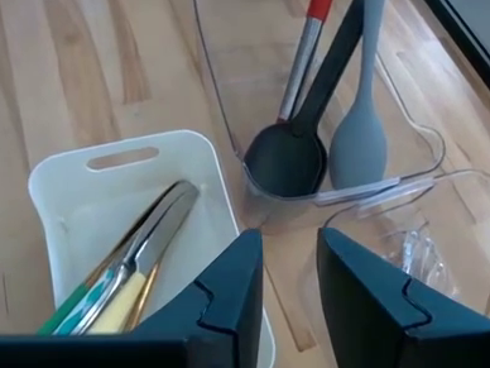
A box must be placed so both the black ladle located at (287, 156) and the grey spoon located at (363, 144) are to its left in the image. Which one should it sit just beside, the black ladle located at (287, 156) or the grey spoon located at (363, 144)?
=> the grey spoon
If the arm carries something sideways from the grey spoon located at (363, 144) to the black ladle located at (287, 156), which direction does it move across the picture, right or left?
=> left
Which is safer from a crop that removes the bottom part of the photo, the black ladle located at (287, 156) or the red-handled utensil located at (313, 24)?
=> the red-handled utensil
